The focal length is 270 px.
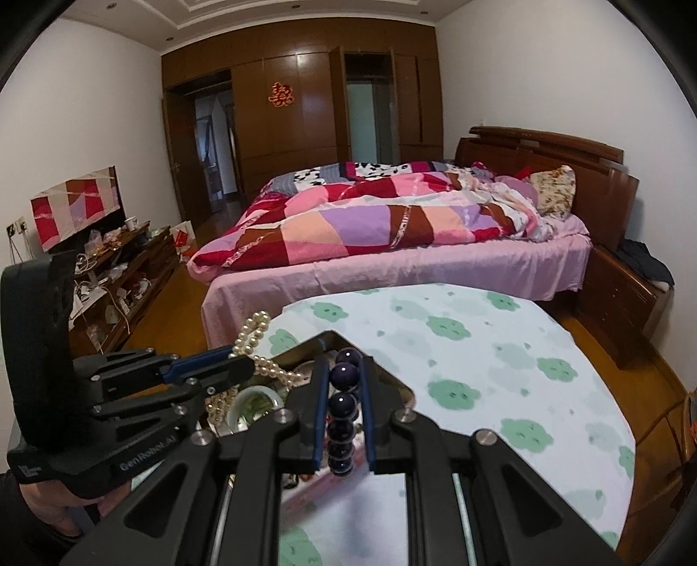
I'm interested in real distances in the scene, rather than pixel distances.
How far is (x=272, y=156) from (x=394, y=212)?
2.529 m

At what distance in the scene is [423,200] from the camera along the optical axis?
1.106 metres

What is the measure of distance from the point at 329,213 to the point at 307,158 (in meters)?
2.406

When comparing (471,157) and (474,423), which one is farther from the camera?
(471,157)

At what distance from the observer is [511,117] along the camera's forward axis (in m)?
1.627

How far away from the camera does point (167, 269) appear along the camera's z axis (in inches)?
75.82

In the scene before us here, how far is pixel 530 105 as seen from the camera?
1343 millimetres

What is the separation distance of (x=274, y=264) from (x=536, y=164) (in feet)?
6.231

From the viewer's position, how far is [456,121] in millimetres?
2525

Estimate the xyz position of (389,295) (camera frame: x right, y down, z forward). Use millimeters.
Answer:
(85, -3, 459)

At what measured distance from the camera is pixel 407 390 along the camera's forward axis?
0.831 feet

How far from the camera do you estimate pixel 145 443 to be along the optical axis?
0.254 ft

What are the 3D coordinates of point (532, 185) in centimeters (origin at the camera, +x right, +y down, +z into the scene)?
(123.2, -71.5, 126.7)

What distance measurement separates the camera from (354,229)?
3.070 ft

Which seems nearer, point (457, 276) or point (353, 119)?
point (457, 276)

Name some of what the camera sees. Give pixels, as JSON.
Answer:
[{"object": "dark purple bead bracelet", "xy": [342, 401]}]

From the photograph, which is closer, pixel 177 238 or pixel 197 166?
pixel 177 238

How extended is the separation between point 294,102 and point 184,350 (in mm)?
2891
